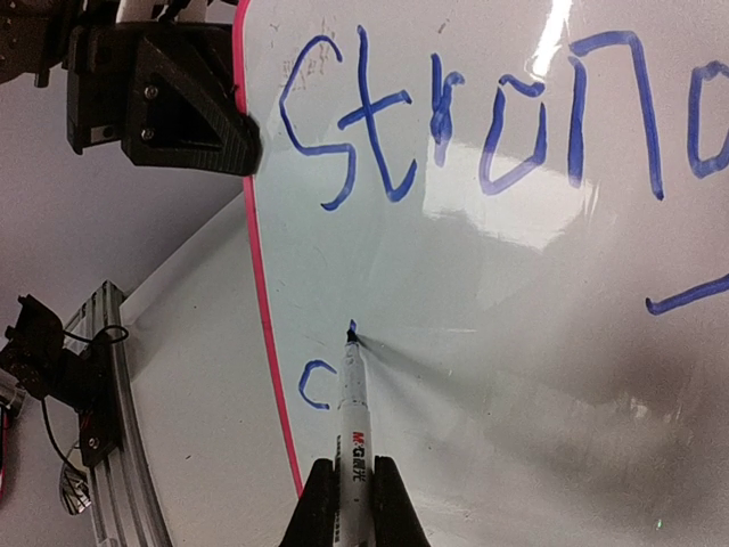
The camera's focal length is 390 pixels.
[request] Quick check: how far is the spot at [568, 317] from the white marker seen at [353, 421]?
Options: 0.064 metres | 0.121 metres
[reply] 0.064 metres
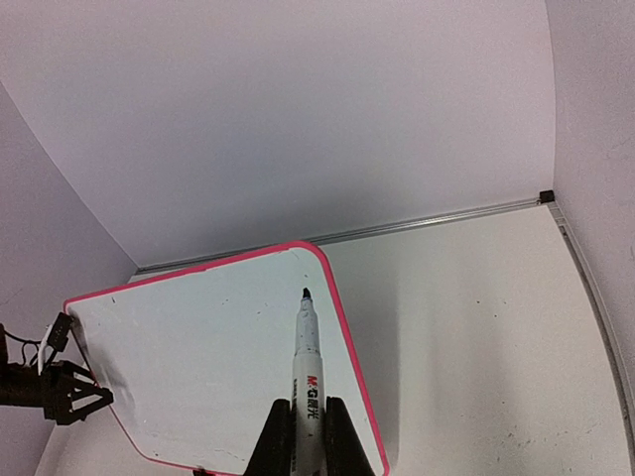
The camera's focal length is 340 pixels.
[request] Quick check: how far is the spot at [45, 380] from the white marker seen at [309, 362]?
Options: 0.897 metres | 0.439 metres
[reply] 0.439 metres
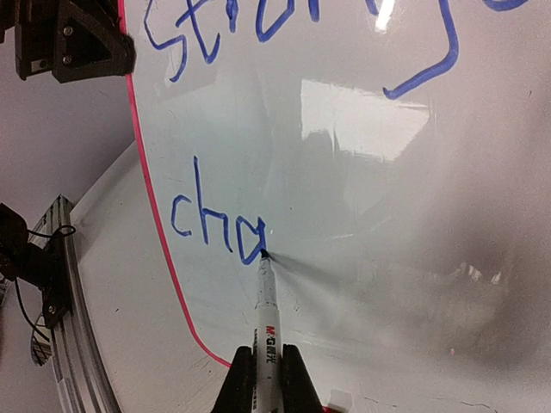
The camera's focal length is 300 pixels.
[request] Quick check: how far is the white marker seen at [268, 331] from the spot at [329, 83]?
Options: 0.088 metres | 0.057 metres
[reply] 0.088 metres
